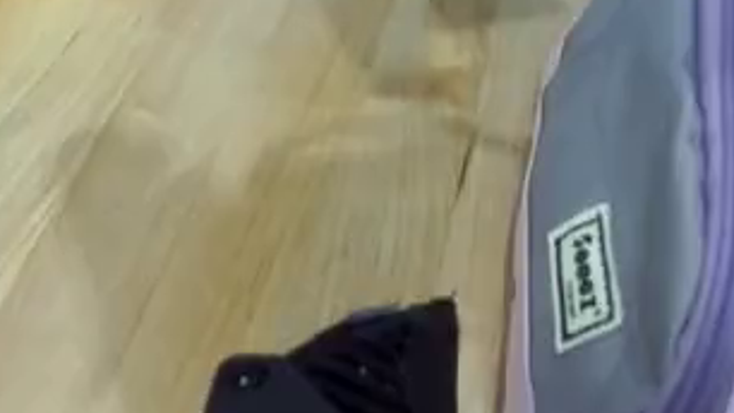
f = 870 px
Q: camera to point (711,128) distance pls
A: 208mm
Q: camera to point (528,241) distance pls
A: 258mm
Q: camera to point (349,154) distance pls
A: 335mm
Q: camera to point (641,250) distance pls
A: 212mm
Q: camera to point (365,8) distance pls
A: 393mm
Q: camera to point (514,346) distance pls
A: 273mm
Q: In three-dimensional space, how far apart are point (641,250) and point (308,80)?
A: 187mm
